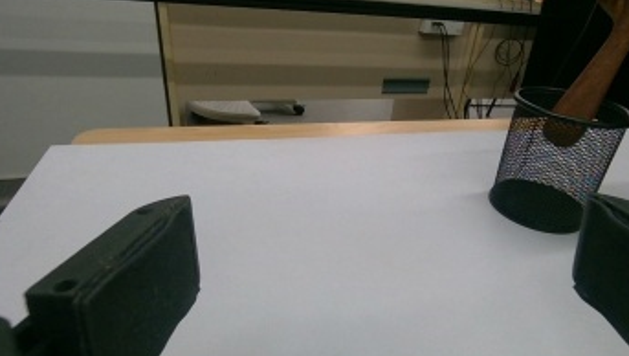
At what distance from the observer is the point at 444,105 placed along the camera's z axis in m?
1.712

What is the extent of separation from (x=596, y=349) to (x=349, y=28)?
1.397 metres

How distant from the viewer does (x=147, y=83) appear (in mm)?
1332

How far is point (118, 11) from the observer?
1.214 m

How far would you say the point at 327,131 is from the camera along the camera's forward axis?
0.555m

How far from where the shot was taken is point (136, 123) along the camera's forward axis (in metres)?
1.379

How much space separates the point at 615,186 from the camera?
1.299 feet

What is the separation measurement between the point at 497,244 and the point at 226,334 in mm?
207

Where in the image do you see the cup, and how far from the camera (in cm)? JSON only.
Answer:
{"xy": [552, 160], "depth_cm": 29.2}

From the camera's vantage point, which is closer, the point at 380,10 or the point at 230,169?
the point at 230,169

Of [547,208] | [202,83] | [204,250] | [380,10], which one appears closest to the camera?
[204,250]

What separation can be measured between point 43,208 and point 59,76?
1.147m

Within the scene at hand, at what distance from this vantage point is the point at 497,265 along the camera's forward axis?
27.4cm

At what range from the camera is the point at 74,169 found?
0.358 m

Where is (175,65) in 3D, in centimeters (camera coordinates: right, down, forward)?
(-46.1, -37.6, 136.9)

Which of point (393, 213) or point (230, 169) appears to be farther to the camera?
point (230, 169)

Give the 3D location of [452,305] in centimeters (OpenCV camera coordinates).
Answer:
(8.5, 7.8, 23.7)

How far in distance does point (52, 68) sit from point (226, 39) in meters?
0.517
